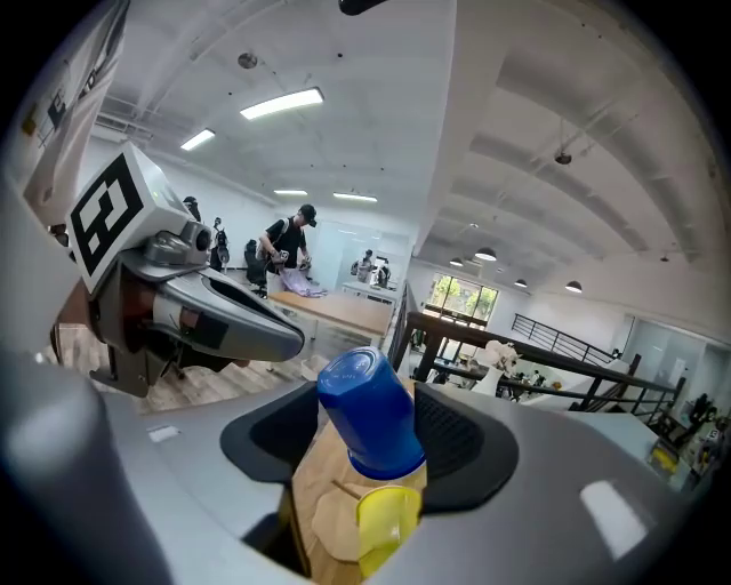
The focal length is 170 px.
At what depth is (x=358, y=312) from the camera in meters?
1.52

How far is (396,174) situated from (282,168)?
137.93 inches

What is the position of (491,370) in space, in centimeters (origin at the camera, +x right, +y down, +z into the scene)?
(46.6, 27.4, 52.5)

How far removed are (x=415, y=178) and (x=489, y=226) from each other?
9.417 ft

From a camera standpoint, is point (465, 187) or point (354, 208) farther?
point (354, 208)

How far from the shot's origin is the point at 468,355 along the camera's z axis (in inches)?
294.93

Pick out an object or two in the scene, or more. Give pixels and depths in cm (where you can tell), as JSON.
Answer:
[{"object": "tree", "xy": [322, 520]}, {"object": "yellow cup", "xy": [386, 520]}, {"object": "blue cup", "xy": [366, 410], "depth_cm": 8.4}]

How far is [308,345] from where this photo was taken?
225.1 cm

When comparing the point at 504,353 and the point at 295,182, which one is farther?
the point at 295,182

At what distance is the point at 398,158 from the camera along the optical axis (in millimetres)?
3179

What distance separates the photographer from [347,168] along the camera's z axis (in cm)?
401.3

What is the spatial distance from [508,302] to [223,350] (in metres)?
8.35

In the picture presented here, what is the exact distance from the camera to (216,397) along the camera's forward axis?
1.05 m

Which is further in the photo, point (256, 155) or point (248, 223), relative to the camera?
point (248, 223)

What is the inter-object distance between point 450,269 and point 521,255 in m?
2.90

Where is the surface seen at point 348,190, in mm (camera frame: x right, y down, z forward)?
(-540, -3533, 5196)

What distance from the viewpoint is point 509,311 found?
592.6cm

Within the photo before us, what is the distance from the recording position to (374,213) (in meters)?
5.14
